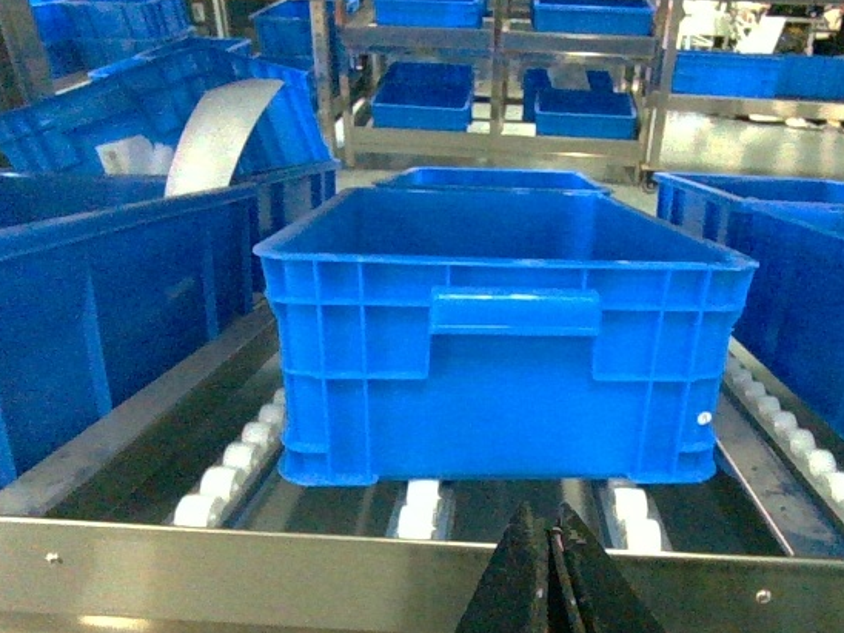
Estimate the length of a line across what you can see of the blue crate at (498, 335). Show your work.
Physical size ≈ 28.5 cm
Opposite edges: (281, 336), (729, 334)
Apparent size = √((729 - 281)² + (336 - 334)²) = 448 px
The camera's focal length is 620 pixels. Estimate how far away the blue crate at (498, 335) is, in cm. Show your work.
Depth = focal length × physical size / apparent size = 620 × 28.5 / 448 = 39.4 cm
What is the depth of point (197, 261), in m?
0.624
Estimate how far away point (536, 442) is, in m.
0.427
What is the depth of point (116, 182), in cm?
74.3
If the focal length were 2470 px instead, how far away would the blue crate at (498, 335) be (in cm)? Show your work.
Depth = focal length × physical size / apparent size = 2470 × 28.5 / 448 = 157.1 cm
